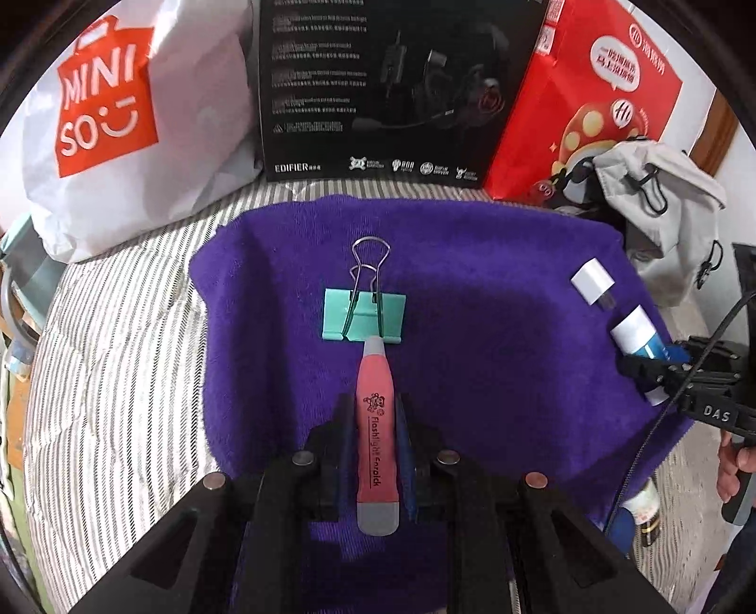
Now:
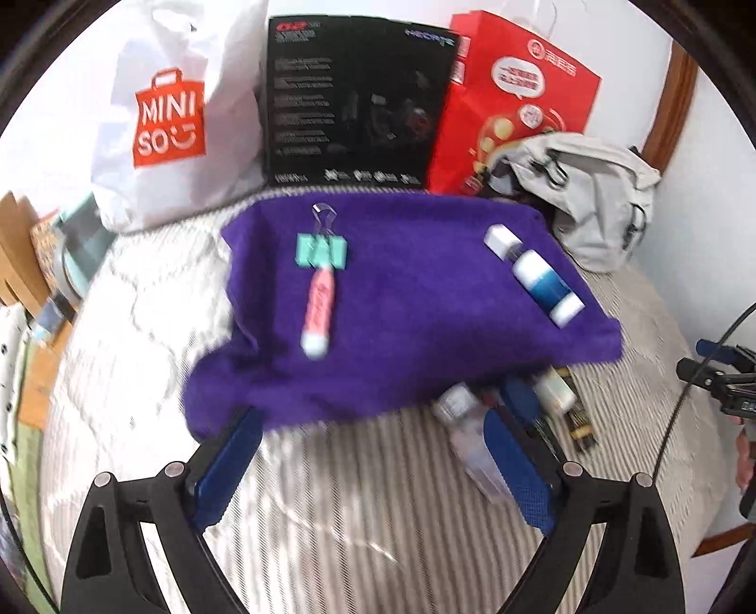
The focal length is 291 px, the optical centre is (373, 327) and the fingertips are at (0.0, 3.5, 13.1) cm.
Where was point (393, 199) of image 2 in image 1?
[459, 213]
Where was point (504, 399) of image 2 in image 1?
[608, 534]
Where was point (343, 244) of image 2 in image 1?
[400, 303]
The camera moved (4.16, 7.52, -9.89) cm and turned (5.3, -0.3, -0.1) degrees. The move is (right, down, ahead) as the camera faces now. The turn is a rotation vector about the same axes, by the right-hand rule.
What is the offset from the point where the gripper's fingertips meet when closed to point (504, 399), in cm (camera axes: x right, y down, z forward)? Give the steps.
In image 1: (608, 534)
Lens distortion: too large to triangulate
Depth by eye: about 17.2 cm
Right of the camera: about 8.5 cm
Down from the camera: about 4.7 cm
Offset = (right, down, depth) - fingertips = (8.5, 4.7, 17.2) - (0.0, 3.5, 13.1) = (8.5, 1.2, 4.1) cm
If I closed now, would that point be between the fingertips? no
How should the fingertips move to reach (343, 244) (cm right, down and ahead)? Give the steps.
In image 1: (400, 303)
Lens distortion: small
Corrected for the turn = (400, 303) rotated by (-5.3, 0.3, 0.1) degrees = (401, 330)
Shift in y = 330 - 244 = 86 px
Pixels from centre = 330 - 327 = 3 px
Depth = (focal length * move down - pixels from centre * move ahead) / shift = (291 * 7.52 - 3 * (-9.89)) / 86 = (2188.32 - (-29.67)) / 86 = 2217.99 / 86 = 25.8 cm
Right of the camera: about -2.8 cm
Down from the camera: about -7.6 cm
Offset = (right, down, depth) - fingertips = (-2.8, -7.6, 25.8) - (0.0, 3.5, 13.1) = (-2.8, -11.1, 12.7) cm
If I closed now, would that point be between the fingertips? no
